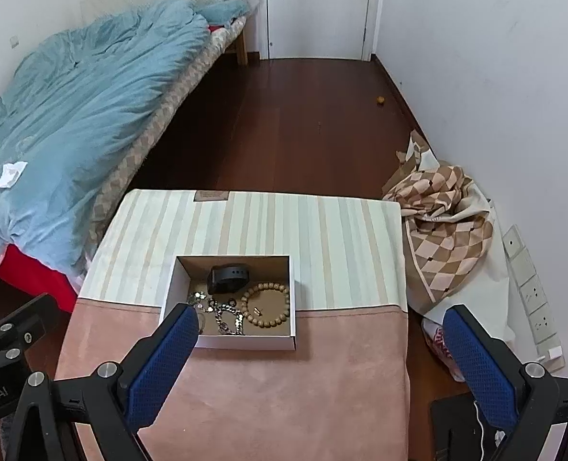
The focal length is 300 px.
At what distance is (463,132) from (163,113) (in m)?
1.087

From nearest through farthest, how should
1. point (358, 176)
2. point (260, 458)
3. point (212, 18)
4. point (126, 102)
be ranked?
point (260, 458) → point (126, 102) → point (358, 176) → point (212, 18)

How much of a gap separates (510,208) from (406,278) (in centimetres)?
38.9

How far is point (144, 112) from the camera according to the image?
739mm

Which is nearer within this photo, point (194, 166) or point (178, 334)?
point (178, 334)

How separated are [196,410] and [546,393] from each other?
1.357ft

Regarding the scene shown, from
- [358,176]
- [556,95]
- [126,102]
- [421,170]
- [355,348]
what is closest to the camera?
[355,348]

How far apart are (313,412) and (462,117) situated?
1.106m

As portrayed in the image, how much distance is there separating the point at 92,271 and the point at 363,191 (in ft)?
3.425

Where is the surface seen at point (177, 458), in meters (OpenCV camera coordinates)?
(-0.159, 0.313, 0.299)

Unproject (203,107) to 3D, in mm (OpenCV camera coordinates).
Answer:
(-525, -759, 1696)

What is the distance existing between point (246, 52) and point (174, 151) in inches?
51.04

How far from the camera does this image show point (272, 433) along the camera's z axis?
0.325 metres

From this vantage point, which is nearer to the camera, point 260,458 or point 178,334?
point 178,334

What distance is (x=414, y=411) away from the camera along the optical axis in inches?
26.04

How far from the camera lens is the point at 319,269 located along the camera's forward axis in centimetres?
47.7

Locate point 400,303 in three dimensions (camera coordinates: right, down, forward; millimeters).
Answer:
(188, 122, 446)

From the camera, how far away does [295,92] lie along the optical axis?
1.768 metres

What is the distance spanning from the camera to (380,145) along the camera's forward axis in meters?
1.400

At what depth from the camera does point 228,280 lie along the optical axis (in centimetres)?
41.7

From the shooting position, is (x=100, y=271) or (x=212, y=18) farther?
(x=212, y=18)

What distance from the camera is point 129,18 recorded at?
4.388 feet

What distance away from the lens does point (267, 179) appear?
1269 mm
